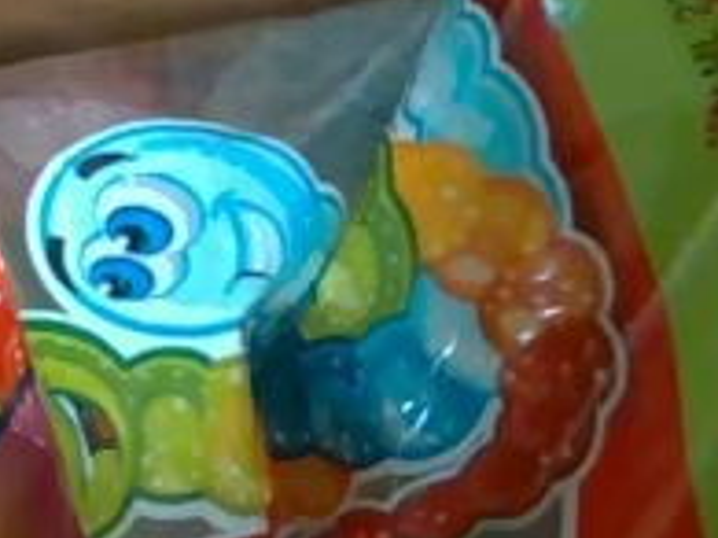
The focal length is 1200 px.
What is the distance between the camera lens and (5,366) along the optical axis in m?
0.094

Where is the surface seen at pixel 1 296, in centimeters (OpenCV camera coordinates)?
(-2.9, 0.2, 9.4)

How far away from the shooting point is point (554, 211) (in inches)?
3.84

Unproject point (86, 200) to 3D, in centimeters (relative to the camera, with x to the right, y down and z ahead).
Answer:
(-2.2, -0.5, 9.5)

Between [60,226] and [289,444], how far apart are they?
2.5 centimetres

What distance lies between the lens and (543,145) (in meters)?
0.098

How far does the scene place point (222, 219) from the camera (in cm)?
9.7

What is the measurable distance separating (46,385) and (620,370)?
0.045m

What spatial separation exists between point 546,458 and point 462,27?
0.036m

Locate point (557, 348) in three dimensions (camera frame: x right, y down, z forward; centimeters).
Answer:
(1.5, 0.6, 9.7)

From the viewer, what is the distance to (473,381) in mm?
97

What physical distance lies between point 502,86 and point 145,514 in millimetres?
44

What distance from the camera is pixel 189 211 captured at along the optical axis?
0.315 ft

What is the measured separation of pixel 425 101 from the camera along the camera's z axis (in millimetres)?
102

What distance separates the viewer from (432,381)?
9.8 cm

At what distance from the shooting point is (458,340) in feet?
0.320
